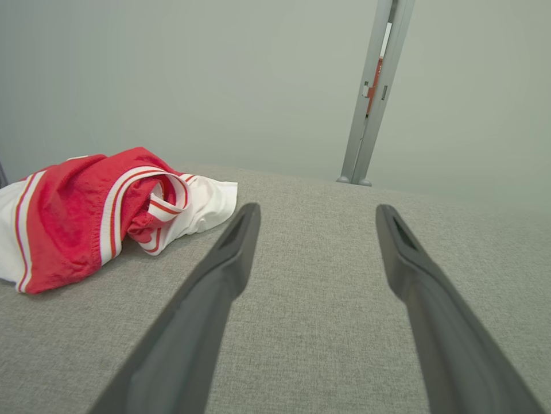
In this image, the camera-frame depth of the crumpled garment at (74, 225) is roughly 26.0 centimetres.
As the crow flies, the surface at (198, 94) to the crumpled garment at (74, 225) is 54.1 centimetres.
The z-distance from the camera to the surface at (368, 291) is 25.6 centimetres.
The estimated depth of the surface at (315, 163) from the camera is 77.9 centimetres.
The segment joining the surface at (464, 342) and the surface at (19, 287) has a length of 30.6 centimetres.
